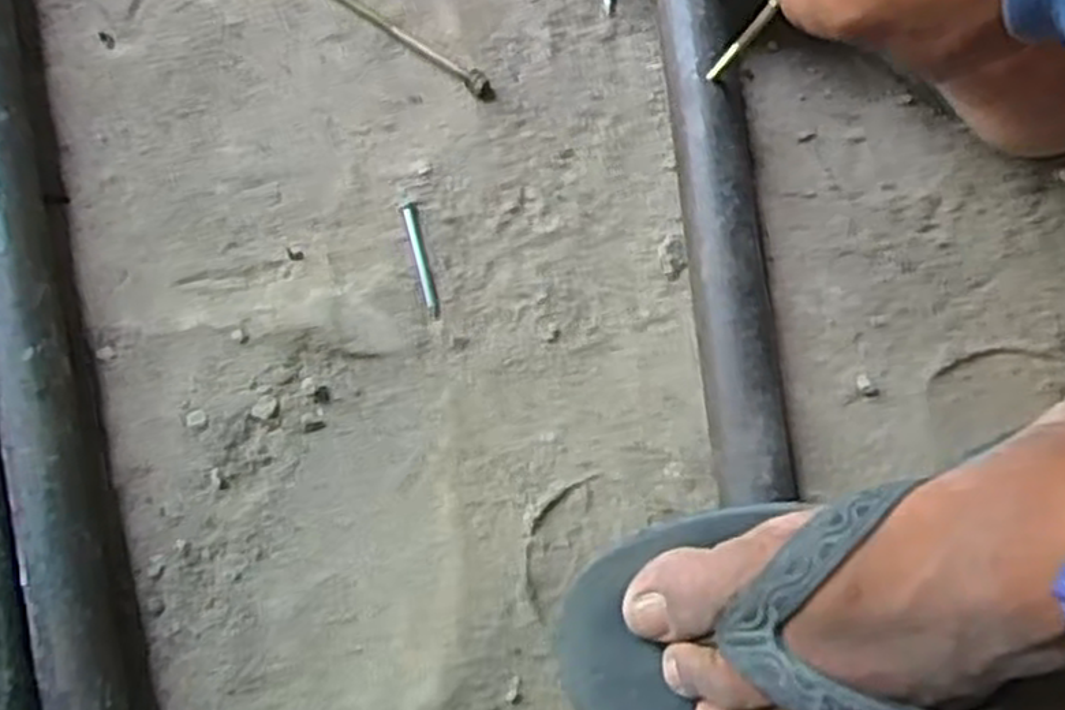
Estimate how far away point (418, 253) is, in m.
0.440
